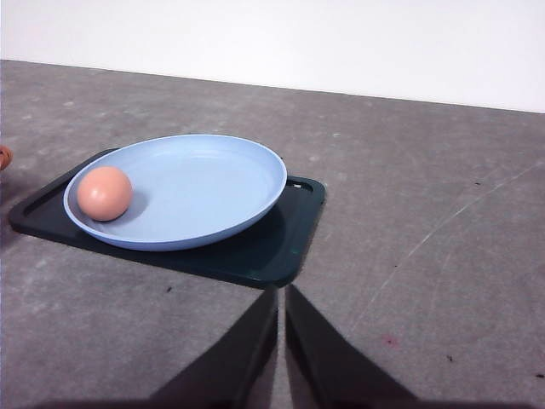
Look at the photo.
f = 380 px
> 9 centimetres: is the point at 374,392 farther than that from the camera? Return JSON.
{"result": false}
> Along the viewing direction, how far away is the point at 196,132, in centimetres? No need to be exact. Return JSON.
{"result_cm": 54}
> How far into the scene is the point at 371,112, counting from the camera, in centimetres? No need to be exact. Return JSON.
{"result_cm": 63}
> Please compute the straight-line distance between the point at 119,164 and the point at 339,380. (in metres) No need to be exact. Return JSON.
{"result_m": 0.39}
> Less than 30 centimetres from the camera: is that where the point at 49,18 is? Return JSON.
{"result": false}
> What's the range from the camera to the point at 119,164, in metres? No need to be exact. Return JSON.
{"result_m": 0.40}
